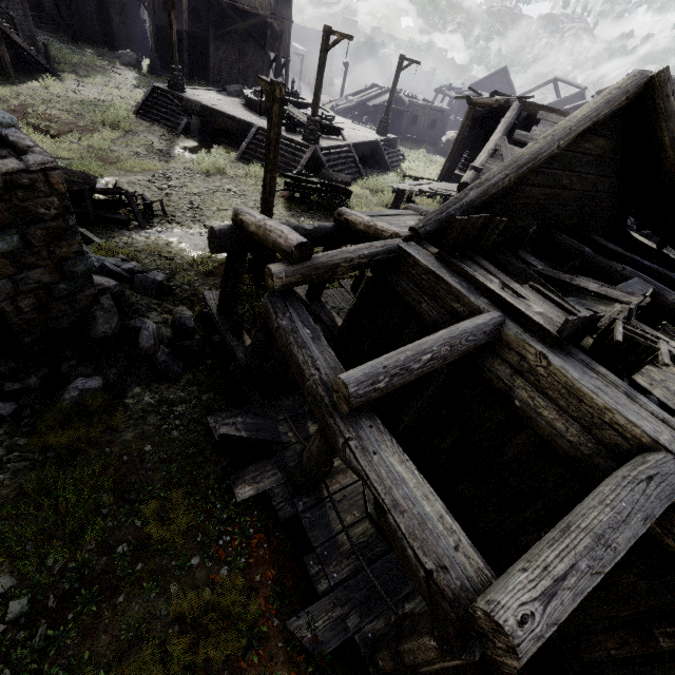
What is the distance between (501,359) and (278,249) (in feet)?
11.5

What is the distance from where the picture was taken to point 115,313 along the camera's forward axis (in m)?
6.32

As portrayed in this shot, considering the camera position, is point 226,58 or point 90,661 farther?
point 226,58

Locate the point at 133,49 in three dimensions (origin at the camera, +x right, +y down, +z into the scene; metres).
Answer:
(-23.60, -33.36, 39.03)

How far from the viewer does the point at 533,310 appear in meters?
4.62

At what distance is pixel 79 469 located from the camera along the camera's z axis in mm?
4820

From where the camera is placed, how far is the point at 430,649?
3.00 m

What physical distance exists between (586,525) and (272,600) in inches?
142

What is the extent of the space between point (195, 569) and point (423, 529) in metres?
3.08

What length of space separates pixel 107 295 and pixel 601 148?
1071 cm

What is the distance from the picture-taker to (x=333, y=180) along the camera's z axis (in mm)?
16250

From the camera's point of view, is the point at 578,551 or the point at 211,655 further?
the point at 211,655

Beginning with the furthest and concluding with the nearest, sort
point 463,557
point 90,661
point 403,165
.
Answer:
point 403,165 > point 90,661 > point 463,557

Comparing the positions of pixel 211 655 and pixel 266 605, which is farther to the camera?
pixel 266 605

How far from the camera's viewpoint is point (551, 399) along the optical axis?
13.1ft

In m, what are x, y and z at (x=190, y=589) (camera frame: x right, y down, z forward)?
(-1.76, 3.00, 4.03)

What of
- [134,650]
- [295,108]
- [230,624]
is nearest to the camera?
[134,650]

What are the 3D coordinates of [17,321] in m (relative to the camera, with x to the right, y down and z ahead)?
(-4.92, -0.25, 5.18)

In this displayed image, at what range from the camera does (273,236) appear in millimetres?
5227

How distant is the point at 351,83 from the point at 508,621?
261 ft

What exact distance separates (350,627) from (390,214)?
7.67 metres

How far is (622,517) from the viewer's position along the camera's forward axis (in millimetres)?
2744

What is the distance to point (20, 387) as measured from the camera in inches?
213
